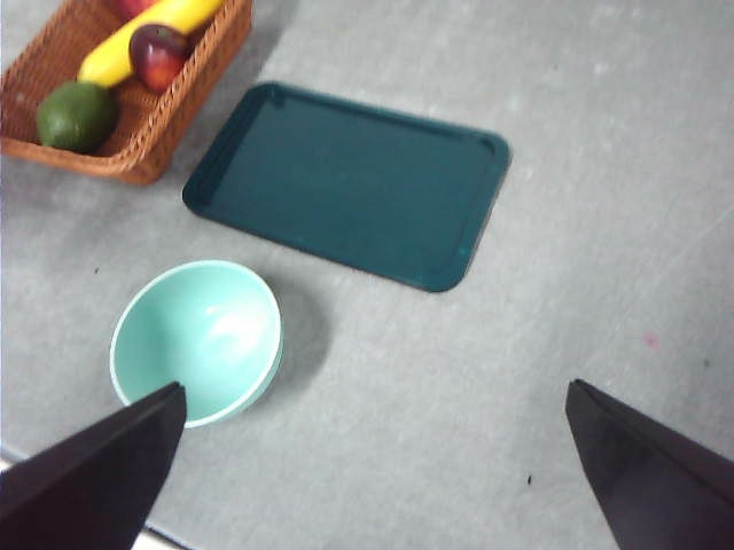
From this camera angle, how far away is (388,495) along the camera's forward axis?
350 millimetres

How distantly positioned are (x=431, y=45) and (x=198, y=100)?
24.0 cm

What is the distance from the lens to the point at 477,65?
1.664 ft

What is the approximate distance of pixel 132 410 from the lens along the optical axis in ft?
0.34

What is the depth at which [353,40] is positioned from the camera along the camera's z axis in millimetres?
545

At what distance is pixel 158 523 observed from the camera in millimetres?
361

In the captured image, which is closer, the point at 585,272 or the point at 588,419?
the point at 588,419

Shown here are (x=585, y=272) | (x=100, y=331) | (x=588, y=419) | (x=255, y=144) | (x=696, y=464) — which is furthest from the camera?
(x=255, y=144)

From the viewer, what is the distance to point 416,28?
1.777 ft

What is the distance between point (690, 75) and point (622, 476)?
1.615ft

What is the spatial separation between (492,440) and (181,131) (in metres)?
0.40

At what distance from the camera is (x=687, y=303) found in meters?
0.38

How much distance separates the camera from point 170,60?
0.48 metres

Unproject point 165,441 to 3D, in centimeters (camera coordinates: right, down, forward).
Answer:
(-4.6, 3.6, 11.3)

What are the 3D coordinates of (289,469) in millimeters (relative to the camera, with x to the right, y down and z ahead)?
(-61, 138, 365)

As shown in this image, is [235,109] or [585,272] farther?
[235,109]

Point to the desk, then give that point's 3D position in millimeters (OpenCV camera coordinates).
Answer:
[459, 379], at (61, 78, 377)

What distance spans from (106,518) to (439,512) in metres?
0.29
